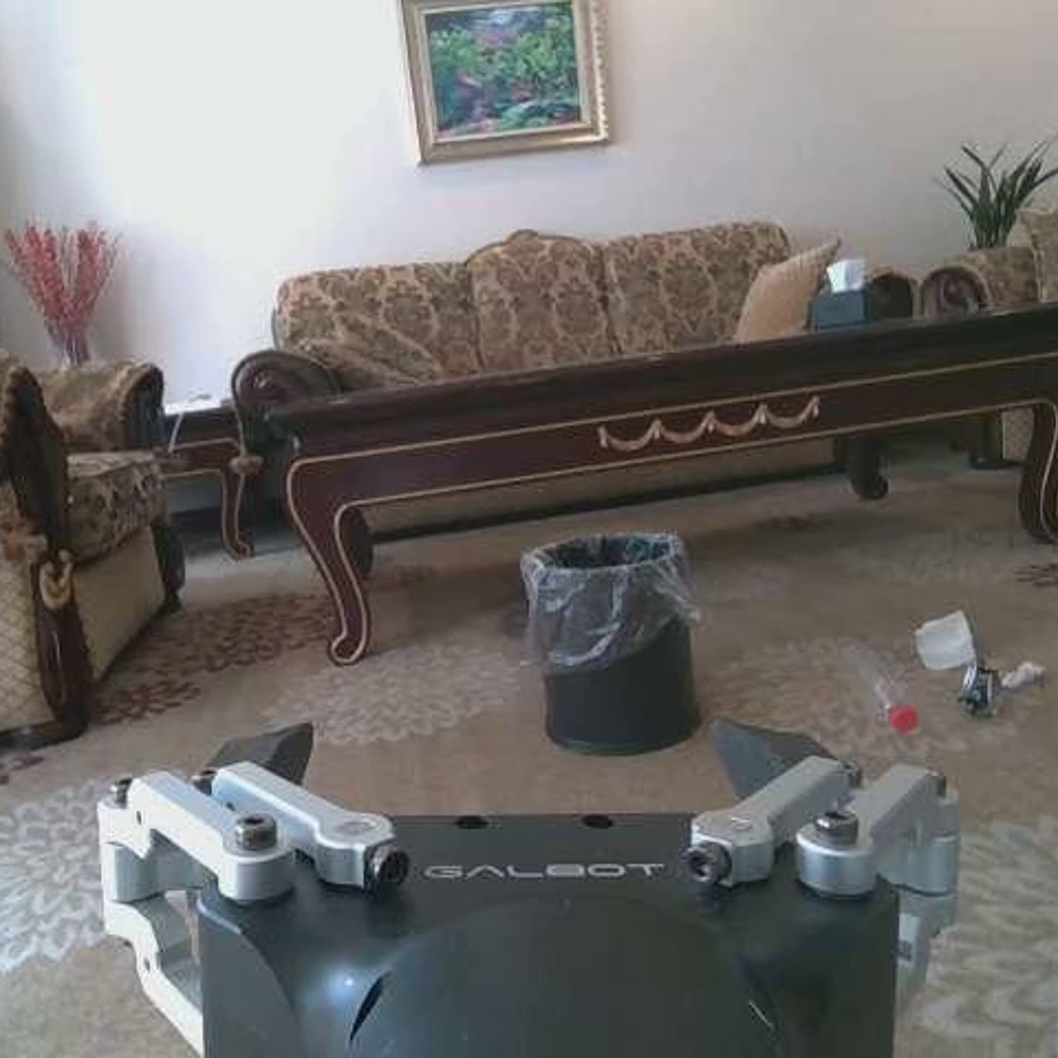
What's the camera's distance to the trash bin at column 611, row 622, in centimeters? 113.2 cm
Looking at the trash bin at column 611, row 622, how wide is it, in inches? 8.5 in
